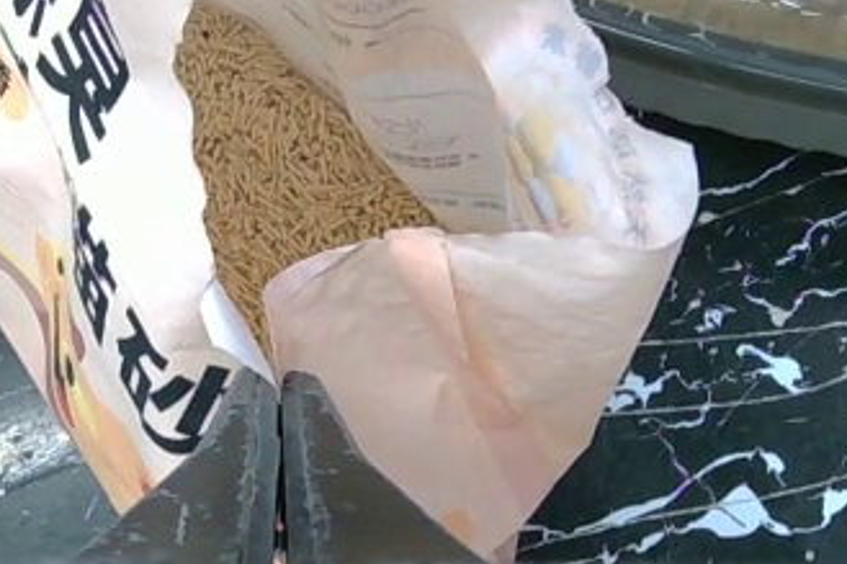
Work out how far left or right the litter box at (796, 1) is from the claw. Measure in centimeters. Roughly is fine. It's 14 centimeters to the right.
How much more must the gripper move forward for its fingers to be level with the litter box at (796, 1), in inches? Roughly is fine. I'd say 6 inches.
